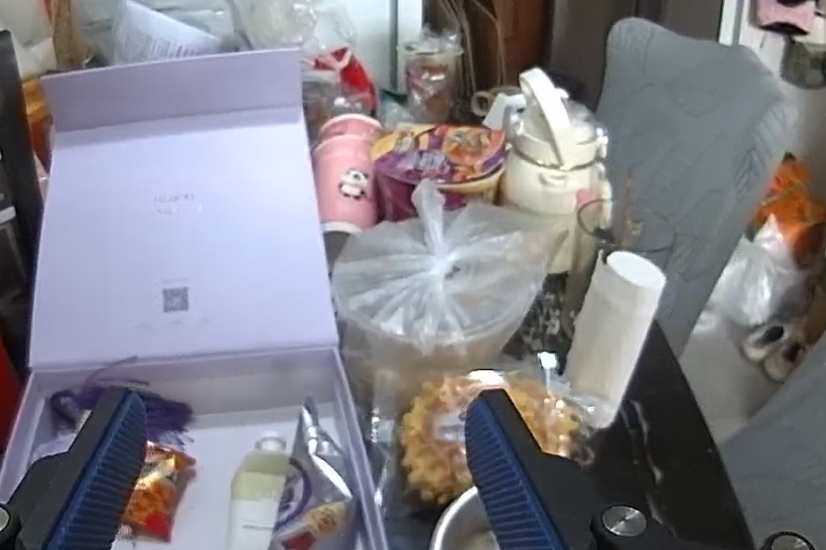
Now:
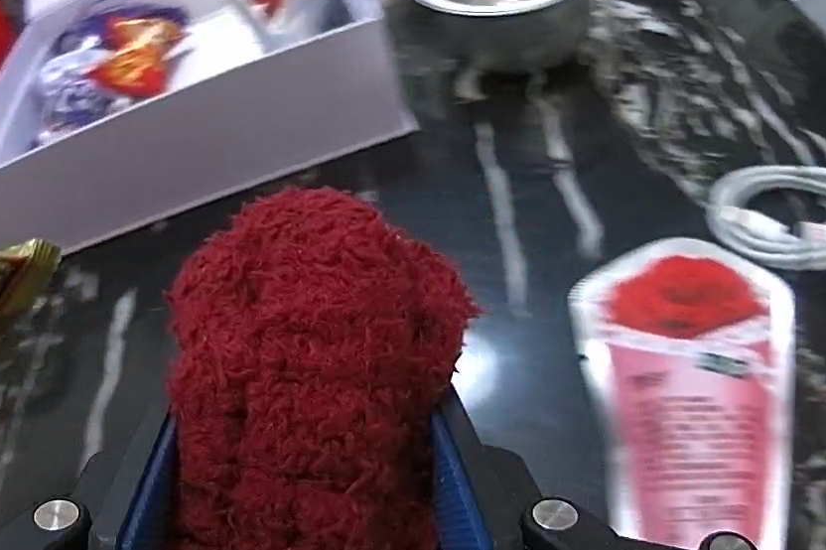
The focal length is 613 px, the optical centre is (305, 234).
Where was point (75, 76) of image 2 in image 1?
hidden
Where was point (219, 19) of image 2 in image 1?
[225, 433]
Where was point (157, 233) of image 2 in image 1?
out of view
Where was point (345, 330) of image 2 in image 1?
out of view
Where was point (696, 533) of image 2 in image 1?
out of view
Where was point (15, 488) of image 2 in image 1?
out of view
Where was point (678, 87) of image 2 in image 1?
out of view
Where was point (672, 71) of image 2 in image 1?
out of view
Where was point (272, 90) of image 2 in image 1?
out of view
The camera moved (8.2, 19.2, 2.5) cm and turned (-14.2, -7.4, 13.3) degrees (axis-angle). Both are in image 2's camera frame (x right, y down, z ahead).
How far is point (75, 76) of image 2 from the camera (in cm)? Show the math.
In image 1: hidden, so can't triangulate
Depth by eye ≈ 35.7 cm
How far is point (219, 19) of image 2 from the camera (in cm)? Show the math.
In image 1: (225, 433)
Lens distortion: too large to triangulate
Depth by eye ≈ 41.7 cm
